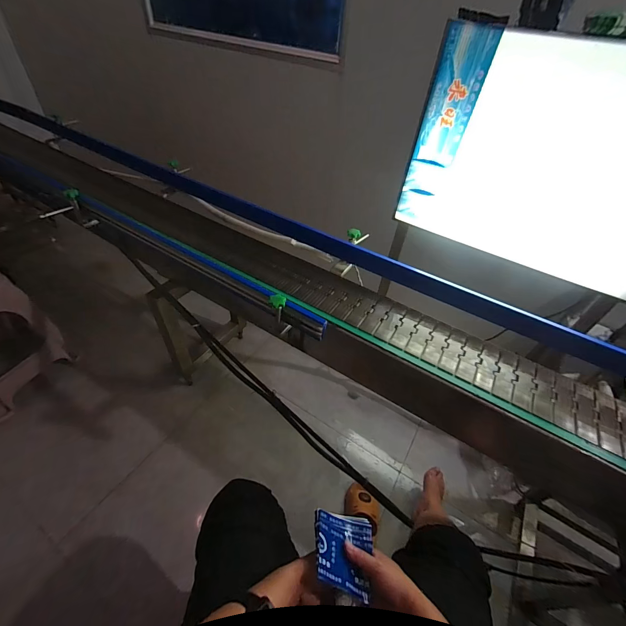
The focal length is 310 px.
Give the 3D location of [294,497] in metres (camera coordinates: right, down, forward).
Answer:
(-0.066, 0.641, 1.082)

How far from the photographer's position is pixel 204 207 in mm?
1138

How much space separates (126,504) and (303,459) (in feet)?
1.90

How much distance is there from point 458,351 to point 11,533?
134.3cm

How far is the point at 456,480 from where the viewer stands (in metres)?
1.15

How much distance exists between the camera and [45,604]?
82.9 cm

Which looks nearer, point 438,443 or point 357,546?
point 357,546

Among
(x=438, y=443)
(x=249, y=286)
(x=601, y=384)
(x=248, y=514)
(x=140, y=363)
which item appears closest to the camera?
(x=248, y=514)

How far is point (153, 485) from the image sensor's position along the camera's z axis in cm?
101.2

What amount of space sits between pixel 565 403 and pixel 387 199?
44.99 inches

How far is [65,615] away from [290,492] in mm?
658

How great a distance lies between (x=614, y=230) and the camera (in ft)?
2.67

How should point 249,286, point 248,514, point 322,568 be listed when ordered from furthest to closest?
point 249,286 > point 248,514 > point 322,568

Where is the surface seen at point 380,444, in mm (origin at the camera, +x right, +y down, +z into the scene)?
(276, 539, 1276)

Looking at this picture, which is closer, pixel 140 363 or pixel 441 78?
pixel 441 78

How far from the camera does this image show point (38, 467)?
102.8 cm

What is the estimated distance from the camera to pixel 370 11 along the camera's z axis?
113.3 centimetres

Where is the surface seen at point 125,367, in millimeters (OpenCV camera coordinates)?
(-808, 234, 1340)

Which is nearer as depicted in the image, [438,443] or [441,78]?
[441,78]

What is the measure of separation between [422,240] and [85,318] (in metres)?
1.86

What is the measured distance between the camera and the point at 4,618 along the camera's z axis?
2.611 feet

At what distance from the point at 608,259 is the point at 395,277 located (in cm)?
58.3

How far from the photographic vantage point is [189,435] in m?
1.14
